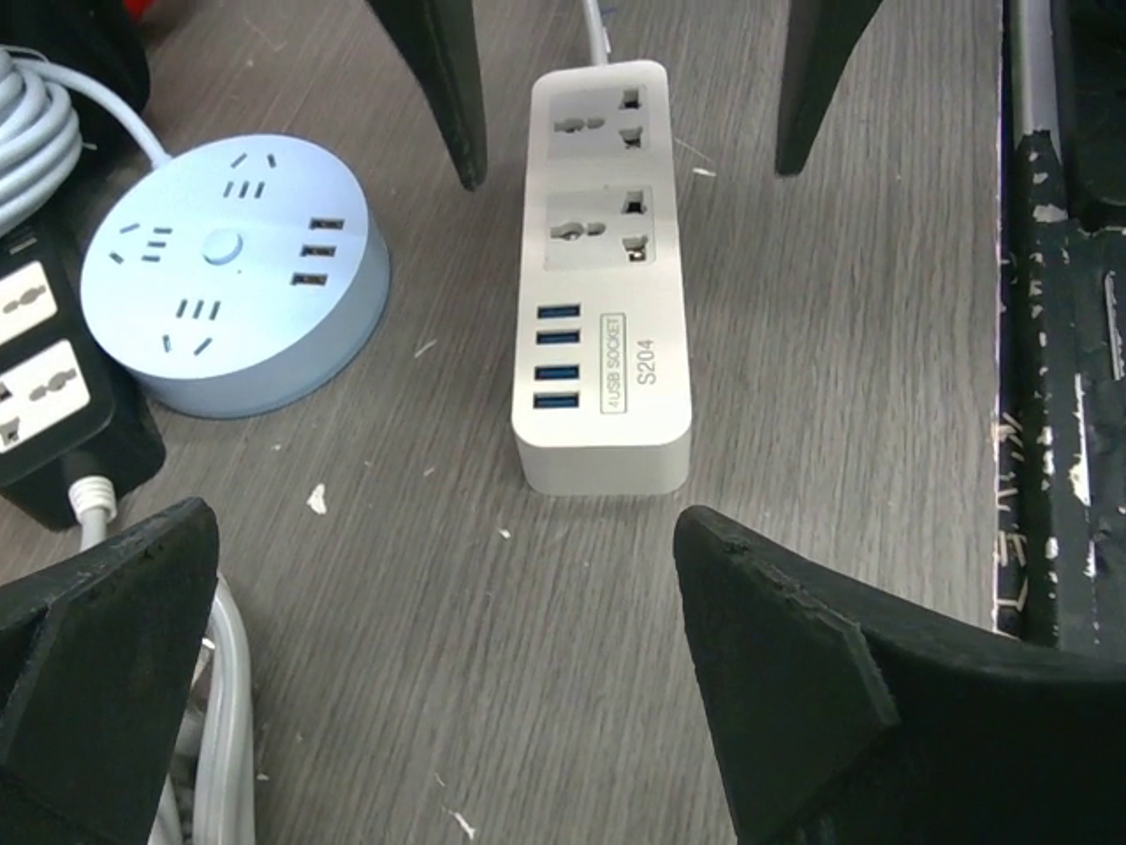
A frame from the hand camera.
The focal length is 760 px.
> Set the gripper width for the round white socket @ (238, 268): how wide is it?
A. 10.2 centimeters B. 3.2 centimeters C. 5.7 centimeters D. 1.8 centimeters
A.
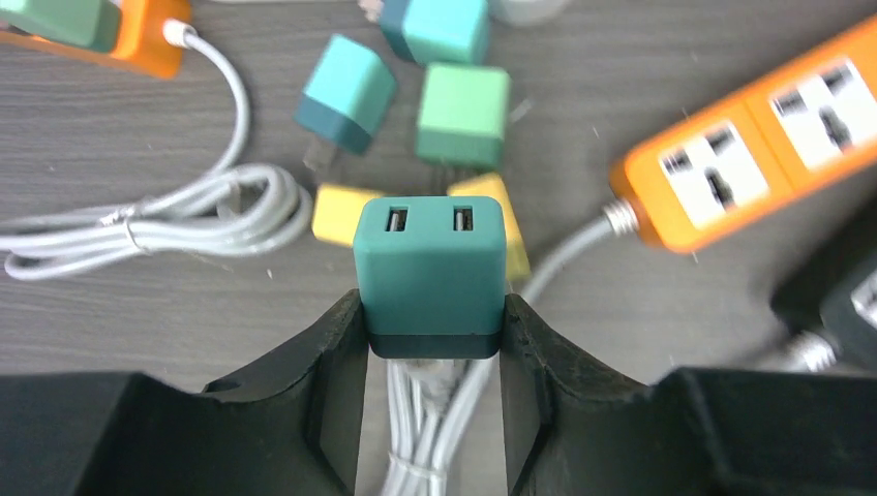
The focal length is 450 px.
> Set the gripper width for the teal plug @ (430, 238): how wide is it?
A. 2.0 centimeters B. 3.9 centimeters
B.
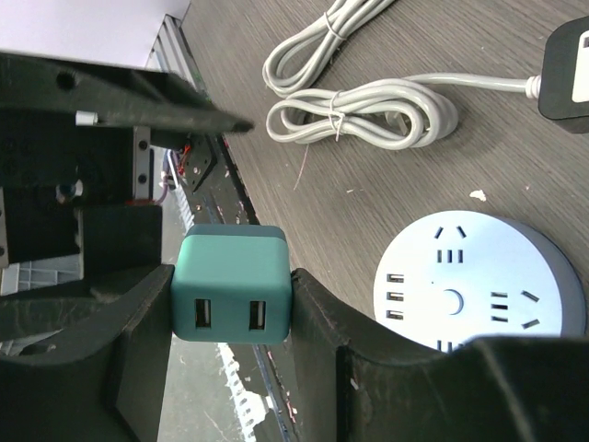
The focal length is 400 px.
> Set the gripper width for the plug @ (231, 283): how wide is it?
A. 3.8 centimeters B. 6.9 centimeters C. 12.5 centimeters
A.
